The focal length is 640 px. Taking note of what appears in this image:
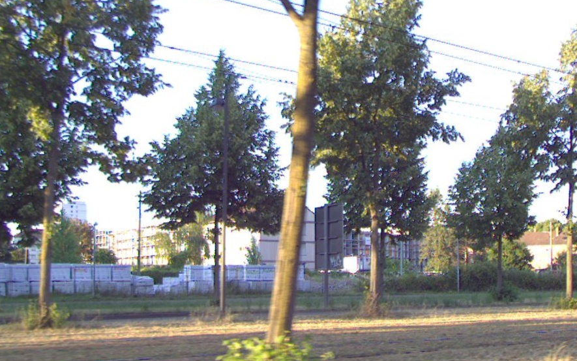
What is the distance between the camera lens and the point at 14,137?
978 inches

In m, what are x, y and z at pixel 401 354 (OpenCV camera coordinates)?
(1.71, 2.51, 9.42)

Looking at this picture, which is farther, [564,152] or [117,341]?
[564,152]

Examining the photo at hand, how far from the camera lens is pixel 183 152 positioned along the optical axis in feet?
96.2

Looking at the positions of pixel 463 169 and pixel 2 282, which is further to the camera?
pixel 463 169

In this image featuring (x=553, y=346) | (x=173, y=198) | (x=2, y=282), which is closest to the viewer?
(x=553, y=346)

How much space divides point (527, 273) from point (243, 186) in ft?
122

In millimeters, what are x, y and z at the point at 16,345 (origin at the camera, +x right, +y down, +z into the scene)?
(-4629, 2683, 10699)

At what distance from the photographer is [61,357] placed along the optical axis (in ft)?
30.2

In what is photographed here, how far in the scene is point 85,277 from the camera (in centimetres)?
3895

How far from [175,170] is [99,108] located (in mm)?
11822

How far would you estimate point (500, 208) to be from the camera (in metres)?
39.9

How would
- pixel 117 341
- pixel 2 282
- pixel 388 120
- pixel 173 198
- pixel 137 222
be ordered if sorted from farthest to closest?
pixel 137 222, pixel 2 282, pixel 173 198, pixel 388 120, pixel 117 341

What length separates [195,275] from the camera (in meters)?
42.8

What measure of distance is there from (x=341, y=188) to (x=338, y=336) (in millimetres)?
24053

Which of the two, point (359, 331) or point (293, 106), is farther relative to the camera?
point (359, 331)

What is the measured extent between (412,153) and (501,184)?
23.8 ft

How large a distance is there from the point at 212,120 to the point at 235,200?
3.91m

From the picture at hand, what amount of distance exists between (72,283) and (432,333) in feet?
101

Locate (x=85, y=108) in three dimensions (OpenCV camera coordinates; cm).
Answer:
(-518, -173, 1669)

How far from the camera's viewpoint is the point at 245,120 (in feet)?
102

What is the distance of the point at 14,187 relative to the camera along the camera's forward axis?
2539 cm

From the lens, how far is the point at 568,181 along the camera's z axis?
2583 centimetres
